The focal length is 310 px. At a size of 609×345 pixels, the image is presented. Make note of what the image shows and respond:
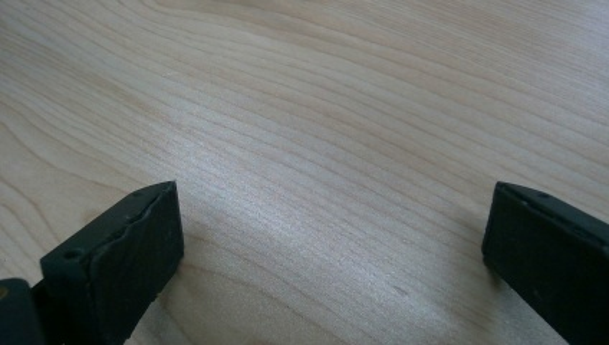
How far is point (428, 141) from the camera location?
112 mm

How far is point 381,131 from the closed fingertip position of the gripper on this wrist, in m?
0.029

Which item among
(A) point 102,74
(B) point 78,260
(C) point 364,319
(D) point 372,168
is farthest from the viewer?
(A) point 102,74

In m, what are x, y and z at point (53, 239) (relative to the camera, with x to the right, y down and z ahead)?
(-0.077, 0.021, 0.095)

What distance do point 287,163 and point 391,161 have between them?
0.036 m

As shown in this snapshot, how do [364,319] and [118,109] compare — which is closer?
[364,319]

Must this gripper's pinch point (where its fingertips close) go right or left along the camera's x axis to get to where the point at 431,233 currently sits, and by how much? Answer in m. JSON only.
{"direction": "right", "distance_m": 0.031}

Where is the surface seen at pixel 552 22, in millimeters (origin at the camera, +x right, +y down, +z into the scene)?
(114, -69, 142)

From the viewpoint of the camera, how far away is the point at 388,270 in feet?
0.299

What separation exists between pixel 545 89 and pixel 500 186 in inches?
2.98

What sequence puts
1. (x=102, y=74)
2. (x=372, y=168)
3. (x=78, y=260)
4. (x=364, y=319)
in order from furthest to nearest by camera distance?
(x=102, y=74)
(x=372, y=168)
(x=364, y=319)
(x=78, y=260)

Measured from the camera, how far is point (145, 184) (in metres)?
0.104

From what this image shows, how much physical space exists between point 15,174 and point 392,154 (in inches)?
5.10

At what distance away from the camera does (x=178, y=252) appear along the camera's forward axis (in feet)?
0.295

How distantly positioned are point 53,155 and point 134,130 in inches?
1.10

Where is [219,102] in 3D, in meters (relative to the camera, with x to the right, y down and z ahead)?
(-0.033, -0.027, 0.120)

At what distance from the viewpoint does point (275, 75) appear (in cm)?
12.7

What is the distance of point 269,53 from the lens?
0.132 metres

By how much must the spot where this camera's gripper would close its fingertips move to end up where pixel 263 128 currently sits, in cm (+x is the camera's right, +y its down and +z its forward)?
(-2.4, -2.2, 0.2)

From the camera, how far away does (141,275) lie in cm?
6.6

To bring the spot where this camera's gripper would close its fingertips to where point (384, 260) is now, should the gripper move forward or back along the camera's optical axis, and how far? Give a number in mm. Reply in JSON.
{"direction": "back", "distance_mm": 20}

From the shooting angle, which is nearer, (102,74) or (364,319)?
(364,319)

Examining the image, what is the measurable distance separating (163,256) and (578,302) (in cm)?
8.7

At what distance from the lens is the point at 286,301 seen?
0.087 meters

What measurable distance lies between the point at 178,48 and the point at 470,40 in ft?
0.417

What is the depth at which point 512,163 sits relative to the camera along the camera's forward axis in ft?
0.354
